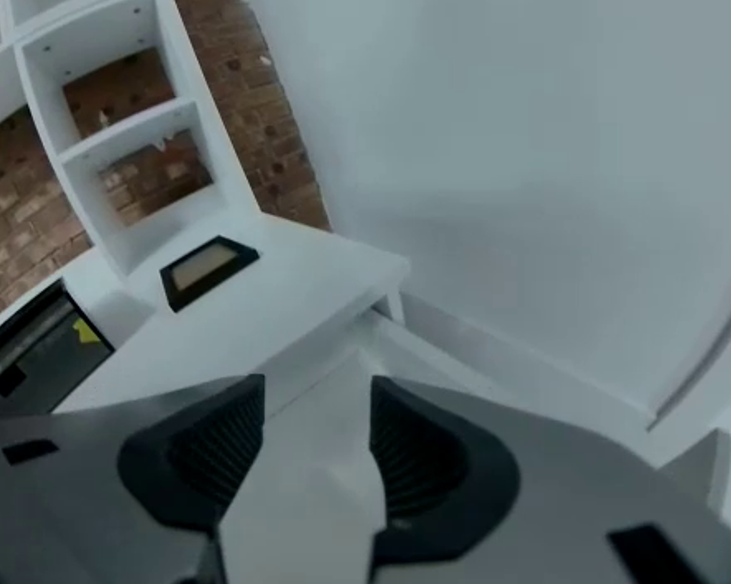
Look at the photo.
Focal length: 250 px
Which object has the greater depth, pixel 323,310 or pixel 176,63?

pixel 176,63

Along the optical axis, what's the offset from pixel 376,70 to pixel 414,192? Answer in cm.

14.6

Tell me the distance from the viewpoint to pixel 217,227. Answer in cm.

42.3

How far away from the viewer does pixel 191,93 sit? Answer in cm.

27.3

